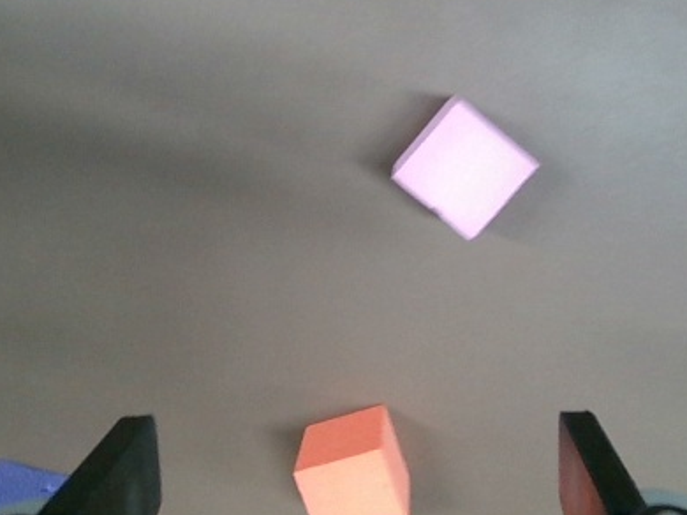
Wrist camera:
Query: How far does the hand have to reach forward to get level with the orange block in cm? Digits only.
Result: 25.4
Query: For the next grasp on the orange block, shift left or shift right?
Result: left
Query: Would the jaws have to travel up or down in the wrist-cam image to be aimed directly at the orange block?
Result: down
